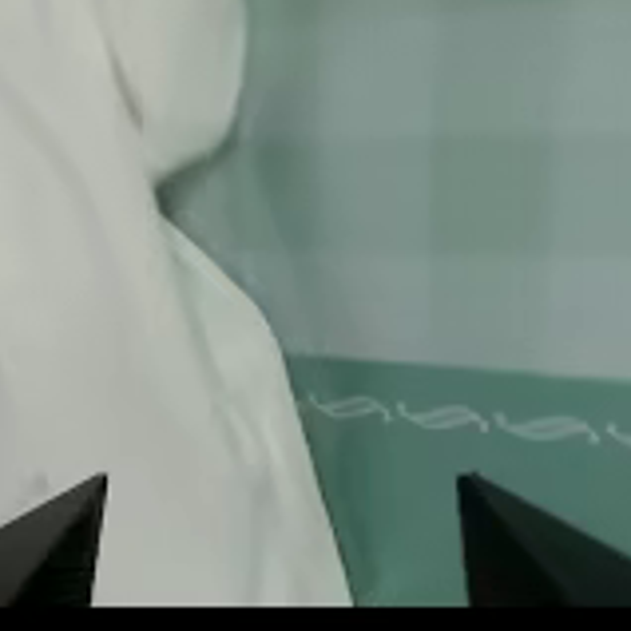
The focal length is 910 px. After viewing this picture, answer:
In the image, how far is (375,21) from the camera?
30.2 centimetres

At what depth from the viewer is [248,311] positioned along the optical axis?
0.350 meters

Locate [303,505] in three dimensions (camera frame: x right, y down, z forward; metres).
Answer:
(-0.005, 0.075, 0.355)

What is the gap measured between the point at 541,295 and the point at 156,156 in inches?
6.10

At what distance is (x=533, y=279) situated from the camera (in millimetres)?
298

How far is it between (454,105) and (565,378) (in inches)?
3.79

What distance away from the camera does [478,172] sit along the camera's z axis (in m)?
0.298

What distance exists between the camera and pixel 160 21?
335mm

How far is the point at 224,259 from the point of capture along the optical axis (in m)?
0.352

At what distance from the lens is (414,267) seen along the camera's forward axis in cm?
31.7

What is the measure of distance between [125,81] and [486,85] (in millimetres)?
142

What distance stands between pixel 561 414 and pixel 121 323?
17.4 centimetres

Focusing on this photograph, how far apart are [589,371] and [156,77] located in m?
0.189

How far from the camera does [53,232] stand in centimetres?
37.2

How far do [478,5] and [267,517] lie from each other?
202 mm

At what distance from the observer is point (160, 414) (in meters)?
0.365

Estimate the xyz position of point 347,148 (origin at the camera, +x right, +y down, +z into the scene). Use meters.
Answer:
(0.011, -0.058, 0.318)

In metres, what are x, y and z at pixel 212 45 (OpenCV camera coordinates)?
(-0.037, -0.098, 0.329)
